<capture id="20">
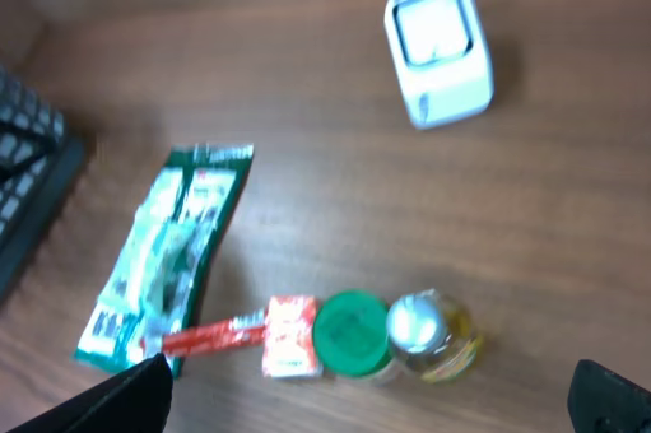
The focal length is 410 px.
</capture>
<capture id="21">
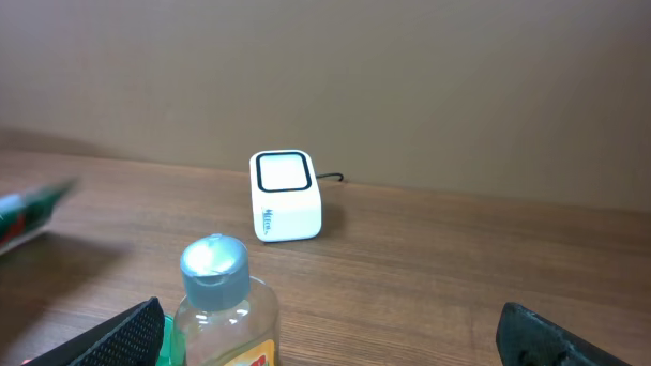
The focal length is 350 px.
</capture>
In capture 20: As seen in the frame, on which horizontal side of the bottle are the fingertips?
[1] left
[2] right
[1]
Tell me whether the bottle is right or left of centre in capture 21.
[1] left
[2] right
[1]
